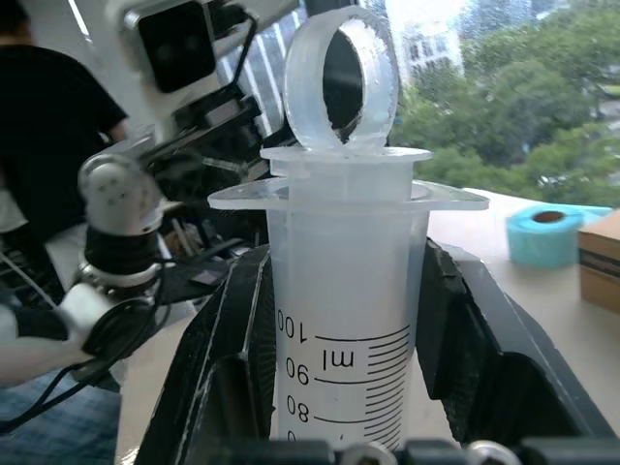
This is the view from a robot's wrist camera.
- Point to the blue tape roll, then give the depth in cm.
- column 543, row 235, 44.1 cm
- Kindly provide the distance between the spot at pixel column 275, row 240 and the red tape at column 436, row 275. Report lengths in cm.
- The camera can't see the red tape from here.
